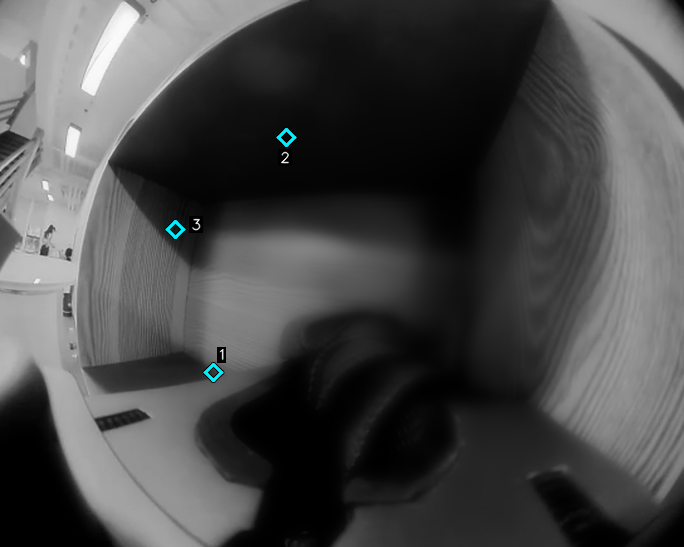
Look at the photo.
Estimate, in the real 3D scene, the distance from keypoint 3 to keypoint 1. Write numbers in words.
eighteen centimetres

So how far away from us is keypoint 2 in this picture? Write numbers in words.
ten centimetres

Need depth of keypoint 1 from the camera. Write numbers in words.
eighteen centimetres

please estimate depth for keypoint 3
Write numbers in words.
nineteen centimetres

